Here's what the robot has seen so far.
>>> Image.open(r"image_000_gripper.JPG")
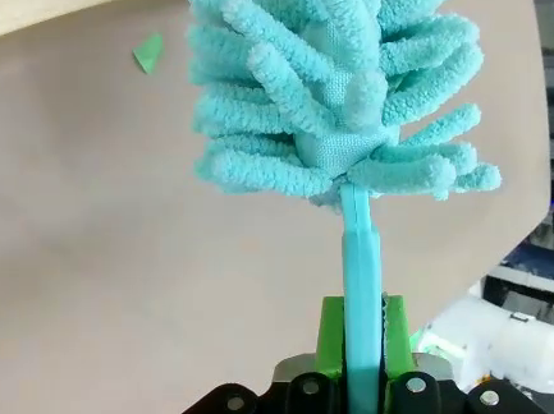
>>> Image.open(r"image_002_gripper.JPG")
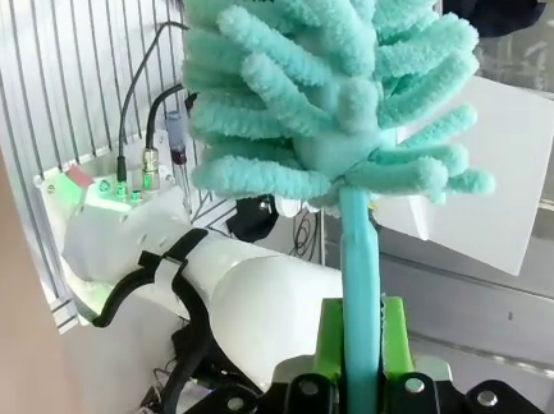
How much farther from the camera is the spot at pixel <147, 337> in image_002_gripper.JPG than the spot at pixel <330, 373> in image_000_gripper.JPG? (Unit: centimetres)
190.7 centimetres
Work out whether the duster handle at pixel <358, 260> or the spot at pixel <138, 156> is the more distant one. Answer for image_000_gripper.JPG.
the spot at pixel <138, 156>
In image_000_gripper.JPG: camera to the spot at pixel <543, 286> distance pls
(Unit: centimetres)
about 175.0 centimetres
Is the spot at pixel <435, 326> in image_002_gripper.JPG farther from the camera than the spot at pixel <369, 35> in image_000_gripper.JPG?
yes
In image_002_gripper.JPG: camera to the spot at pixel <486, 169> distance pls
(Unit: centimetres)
about 70.6 centimetres
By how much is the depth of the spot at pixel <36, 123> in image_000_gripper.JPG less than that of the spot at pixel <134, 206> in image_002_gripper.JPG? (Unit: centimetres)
30.9 centimetres
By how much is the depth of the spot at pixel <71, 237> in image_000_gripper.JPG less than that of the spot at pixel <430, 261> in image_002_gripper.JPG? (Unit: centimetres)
252.9 centimetres
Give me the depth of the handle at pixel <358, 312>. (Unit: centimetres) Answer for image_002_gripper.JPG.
about 11.1 centimetres
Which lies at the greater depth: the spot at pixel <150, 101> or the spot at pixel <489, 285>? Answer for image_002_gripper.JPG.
the spot at pixel <489, 285>
